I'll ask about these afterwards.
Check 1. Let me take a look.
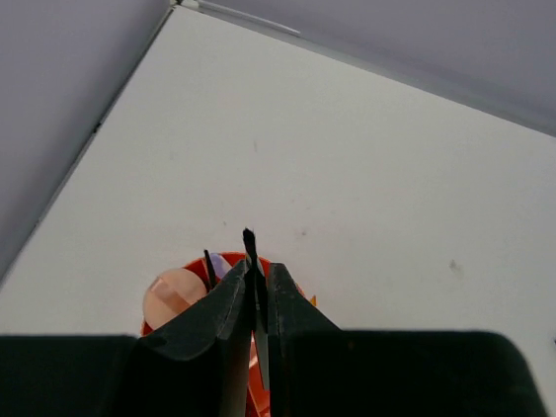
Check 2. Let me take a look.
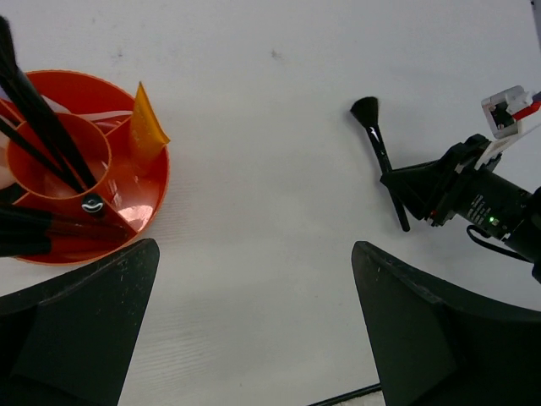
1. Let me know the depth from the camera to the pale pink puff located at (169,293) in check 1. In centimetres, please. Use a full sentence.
The depth of the pale pink puff located at (169,293) in check 1 is 31.6 cm.
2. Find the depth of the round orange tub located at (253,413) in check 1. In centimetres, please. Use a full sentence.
Seen from the camera, the round orange tub located at (253,413) in check 1 lies at a depth of 29.8 cm.
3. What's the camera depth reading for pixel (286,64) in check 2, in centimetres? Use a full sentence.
Looking through the camera, pixel (286,64) in check 2 is about 43.7 cm away.
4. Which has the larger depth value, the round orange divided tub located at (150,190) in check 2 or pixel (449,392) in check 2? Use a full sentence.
Between the round orange divided tub located at (150,190) in check 2 and pixel (449,392) in check 2, the greater distance from the camera belongs to the round orange divided tub located at (150,190) in check 2.
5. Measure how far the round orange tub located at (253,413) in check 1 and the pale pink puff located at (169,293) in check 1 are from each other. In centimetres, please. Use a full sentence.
Going straight from the round orange tub located at (253,413) in check 1 to the pale pink puff located at (169,293) in check 1 covers 11.7 cm.
